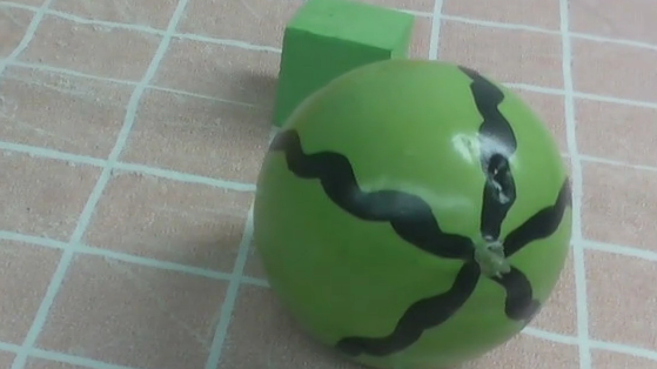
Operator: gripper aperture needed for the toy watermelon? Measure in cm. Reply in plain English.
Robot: Around 7.2 cm across.
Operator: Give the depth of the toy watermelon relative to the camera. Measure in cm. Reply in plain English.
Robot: It's 23.1 cm away.
